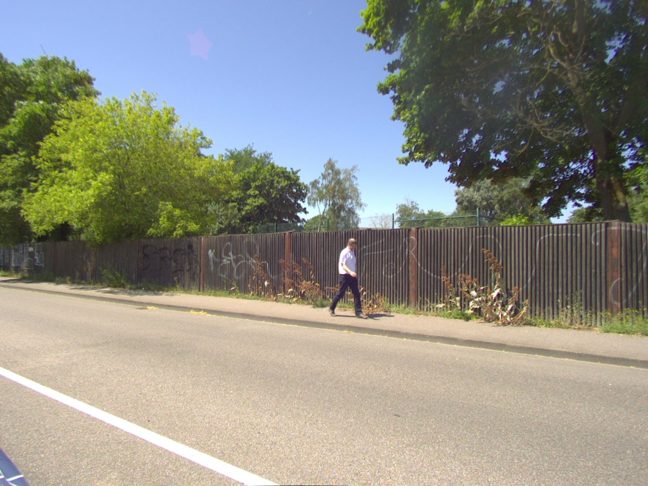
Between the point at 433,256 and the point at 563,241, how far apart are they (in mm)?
2671

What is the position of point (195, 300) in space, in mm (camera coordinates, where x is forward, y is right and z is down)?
(12723, -4103, 1795)

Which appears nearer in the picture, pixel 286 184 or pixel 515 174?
pixel 515 174

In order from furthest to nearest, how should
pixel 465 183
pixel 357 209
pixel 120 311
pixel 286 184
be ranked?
pixel 357 209
pixel 286 184
pixel 465 183
pixel 120 311

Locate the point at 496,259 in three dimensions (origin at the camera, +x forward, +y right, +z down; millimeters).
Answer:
(8784, 3653, 340)

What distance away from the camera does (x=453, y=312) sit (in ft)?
30.3

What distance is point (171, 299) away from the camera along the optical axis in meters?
13.1

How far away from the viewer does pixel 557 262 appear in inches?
339

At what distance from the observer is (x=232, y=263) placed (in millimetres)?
13665

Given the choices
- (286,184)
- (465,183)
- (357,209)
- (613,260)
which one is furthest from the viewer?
(357,209)

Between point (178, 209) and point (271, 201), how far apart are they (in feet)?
175

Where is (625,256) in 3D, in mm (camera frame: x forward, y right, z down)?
(8006, 5728, 244)

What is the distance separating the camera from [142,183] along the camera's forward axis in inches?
650

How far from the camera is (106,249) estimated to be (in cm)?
1824

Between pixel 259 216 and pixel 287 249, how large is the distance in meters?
60.8

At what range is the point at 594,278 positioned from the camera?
8.24 m

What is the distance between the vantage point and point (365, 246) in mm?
10925

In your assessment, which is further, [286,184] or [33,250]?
[286,184]

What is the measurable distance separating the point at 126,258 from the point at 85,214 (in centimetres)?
315

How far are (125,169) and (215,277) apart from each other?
6513 mm

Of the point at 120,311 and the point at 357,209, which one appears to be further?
the point at 357,209

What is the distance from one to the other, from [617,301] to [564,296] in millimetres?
862

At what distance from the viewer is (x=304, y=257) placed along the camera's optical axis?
39.3 feet
